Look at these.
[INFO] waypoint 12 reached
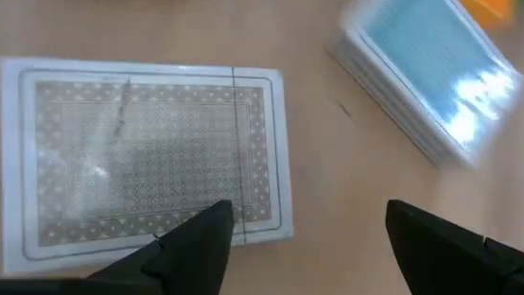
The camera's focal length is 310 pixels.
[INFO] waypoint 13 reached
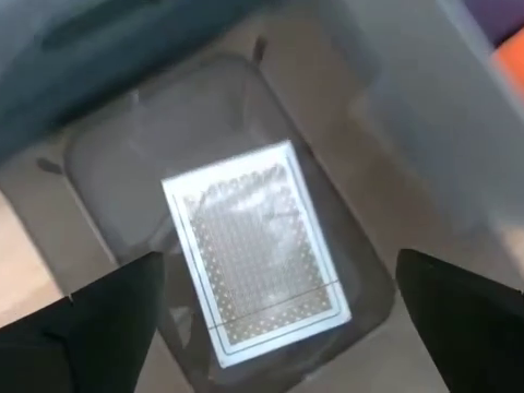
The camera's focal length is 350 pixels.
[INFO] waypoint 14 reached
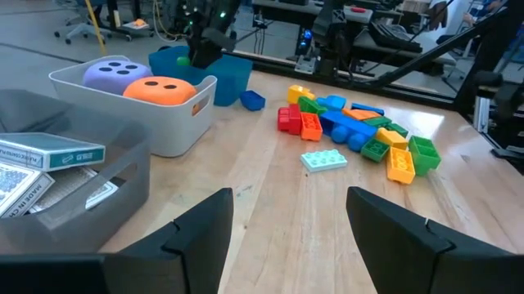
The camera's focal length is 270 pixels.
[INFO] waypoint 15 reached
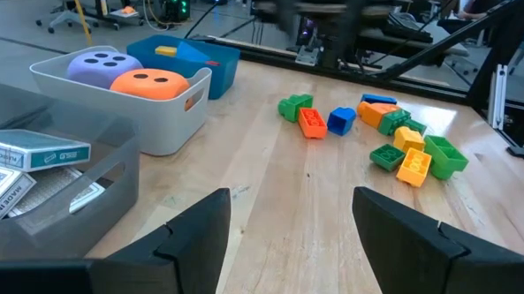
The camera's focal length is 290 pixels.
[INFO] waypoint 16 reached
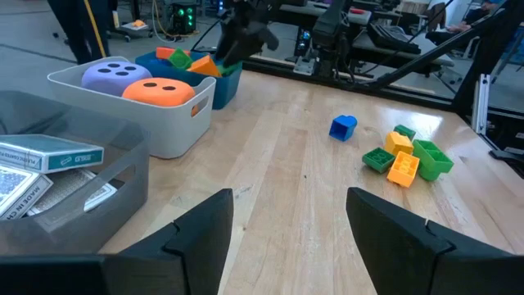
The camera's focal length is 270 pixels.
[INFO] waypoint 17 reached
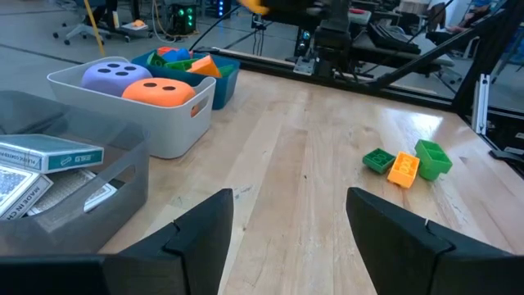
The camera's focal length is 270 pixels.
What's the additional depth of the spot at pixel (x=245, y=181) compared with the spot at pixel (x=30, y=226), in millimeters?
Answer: approx. 179 mm
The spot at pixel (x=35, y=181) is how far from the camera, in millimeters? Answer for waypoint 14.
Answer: approx. 240 mm
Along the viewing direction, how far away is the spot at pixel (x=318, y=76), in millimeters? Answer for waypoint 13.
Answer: approx. 202 mm
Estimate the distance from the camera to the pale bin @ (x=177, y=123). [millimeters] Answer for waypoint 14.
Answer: approx. 335 mm
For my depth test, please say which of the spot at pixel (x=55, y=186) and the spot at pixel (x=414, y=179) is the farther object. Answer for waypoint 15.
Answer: the spot at pixel (x=414, y=179)
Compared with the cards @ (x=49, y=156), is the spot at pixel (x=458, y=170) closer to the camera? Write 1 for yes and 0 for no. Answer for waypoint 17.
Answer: 0
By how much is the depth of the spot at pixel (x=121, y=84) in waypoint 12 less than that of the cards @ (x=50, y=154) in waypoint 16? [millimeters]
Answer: 142 mm
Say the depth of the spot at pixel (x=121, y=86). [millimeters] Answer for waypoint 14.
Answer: approx. 366 mm
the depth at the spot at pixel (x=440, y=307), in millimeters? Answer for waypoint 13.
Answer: approx. 86 mm
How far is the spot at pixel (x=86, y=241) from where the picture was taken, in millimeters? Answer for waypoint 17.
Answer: approx. 228 mm
